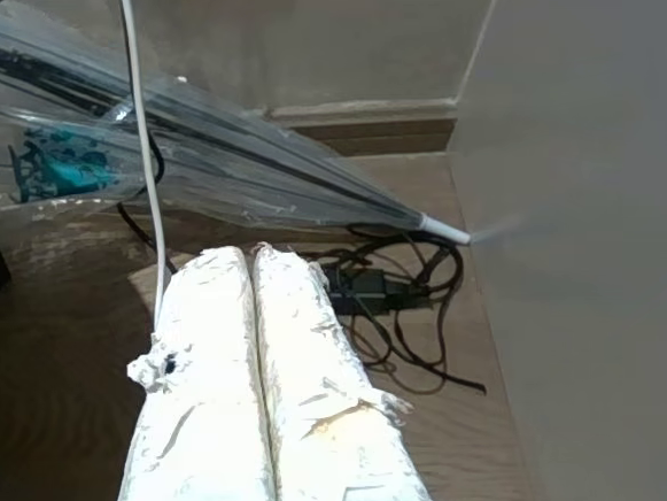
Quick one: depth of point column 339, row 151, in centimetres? 94.0 cm
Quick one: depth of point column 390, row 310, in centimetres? 81.3 cm
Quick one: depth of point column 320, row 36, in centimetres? 80.5 cm
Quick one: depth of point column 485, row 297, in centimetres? 83.0 cm
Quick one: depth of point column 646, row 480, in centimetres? 53.8 cm
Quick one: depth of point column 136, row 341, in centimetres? 76.5 cm
